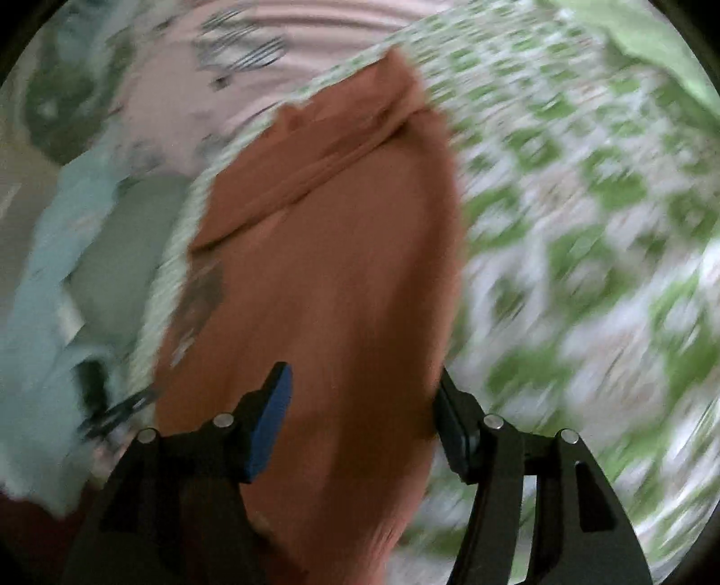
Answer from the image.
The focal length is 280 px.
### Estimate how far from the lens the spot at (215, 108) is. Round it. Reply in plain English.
It's 46cm away.

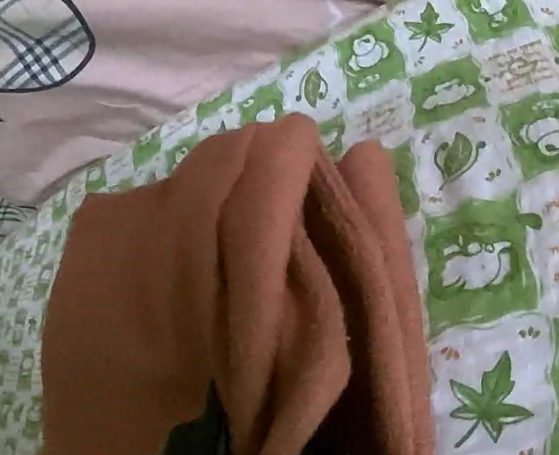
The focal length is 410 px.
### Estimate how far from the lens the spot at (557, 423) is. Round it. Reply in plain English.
It's 9cm away.

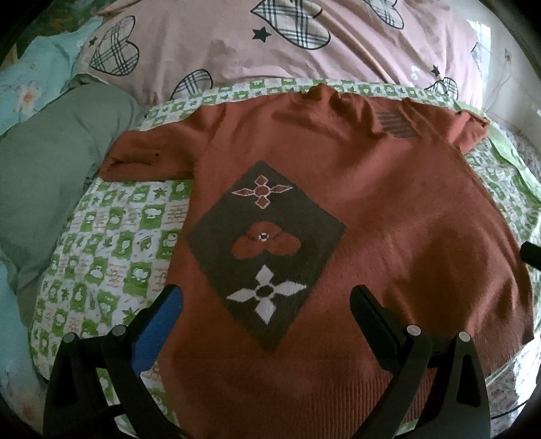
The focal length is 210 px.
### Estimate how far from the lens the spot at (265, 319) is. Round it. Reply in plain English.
It's 16cm away.

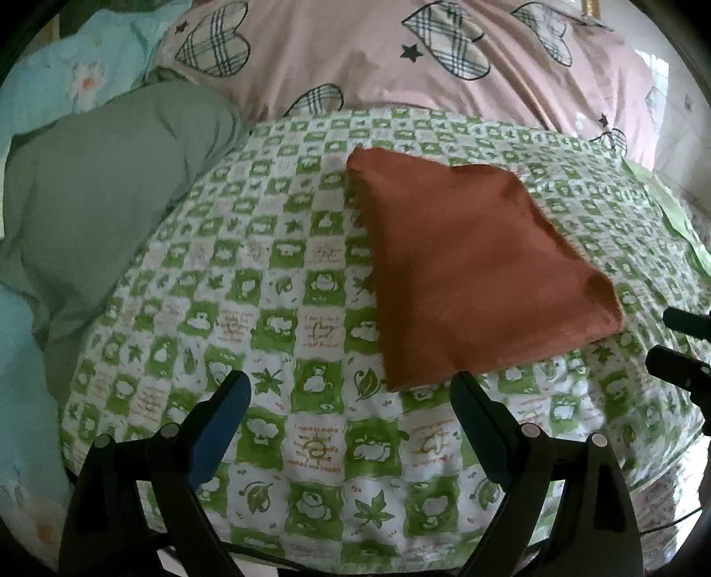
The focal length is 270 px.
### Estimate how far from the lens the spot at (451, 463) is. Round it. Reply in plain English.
It's 15cm away.

